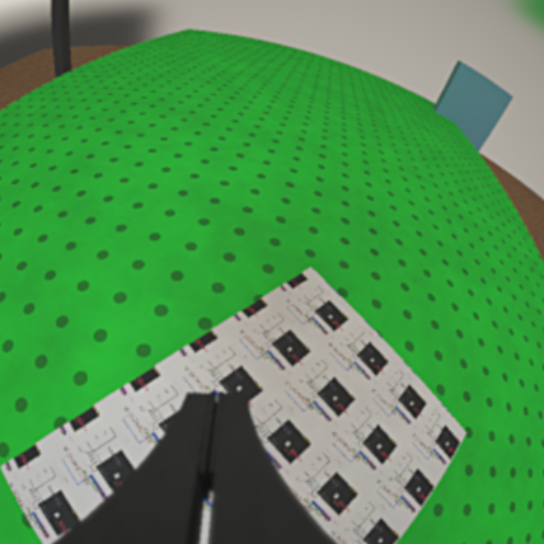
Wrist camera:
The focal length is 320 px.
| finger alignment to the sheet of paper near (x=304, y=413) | Right 4.6 centimetres, down 9.0 centimetres |
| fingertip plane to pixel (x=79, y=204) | 22.9 centimetres |
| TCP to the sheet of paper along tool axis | 9.4 centimetres |
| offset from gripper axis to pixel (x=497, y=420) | Right 25.2 centimetres, down 13.3 centimetres |
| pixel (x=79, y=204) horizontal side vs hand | Left |
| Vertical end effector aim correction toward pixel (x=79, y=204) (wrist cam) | Up |
